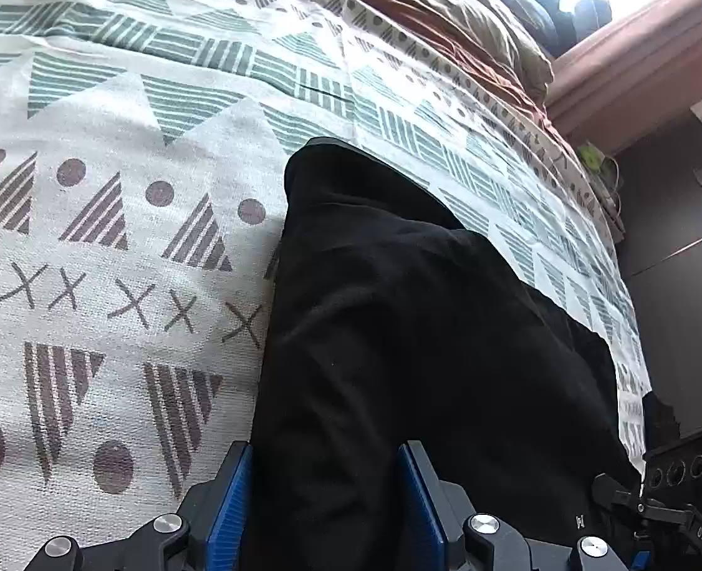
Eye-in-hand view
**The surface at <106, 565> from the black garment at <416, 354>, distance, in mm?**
Roughly 122mm.

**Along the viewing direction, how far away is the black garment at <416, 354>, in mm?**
Roughly 142mm.

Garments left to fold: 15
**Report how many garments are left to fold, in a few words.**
15 garments

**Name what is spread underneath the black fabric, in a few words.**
A patterned bedspread

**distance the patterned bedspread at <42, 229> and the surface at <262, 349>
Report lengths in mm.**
Roughly 104mm.

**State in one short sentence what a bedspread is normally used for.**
It is used to cover a bed.

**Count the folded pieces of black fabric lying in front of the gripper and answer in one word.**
One

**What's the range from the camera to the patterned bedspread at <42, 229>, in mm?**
Roughly 113mm.

